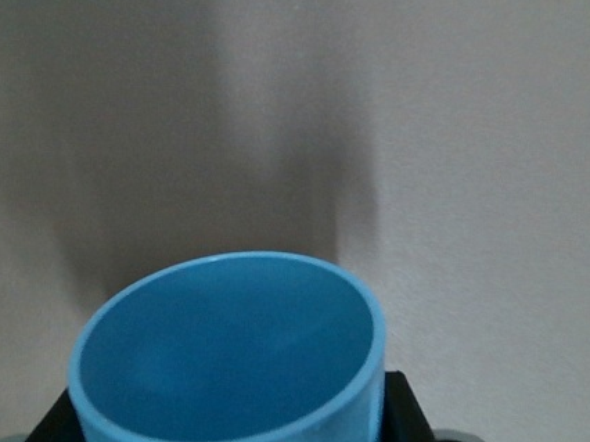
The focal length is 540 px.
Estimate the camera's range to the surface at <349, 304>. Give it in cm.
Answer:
About 15.0 cm from the camera.
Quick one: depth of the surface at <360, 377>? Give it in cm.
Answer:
It's roughly 11.9 cm from the lens.
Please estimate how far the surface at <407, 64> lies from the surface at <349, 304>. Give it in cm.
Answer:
~8.2 cm
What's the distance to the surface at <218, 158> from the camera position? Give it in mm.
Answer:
Its depth is about 179 mm.
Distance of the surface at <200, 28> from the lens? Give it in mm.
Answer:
169 mm from the camera.
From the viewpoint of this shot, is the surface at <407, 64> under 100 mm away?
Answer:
Nope.
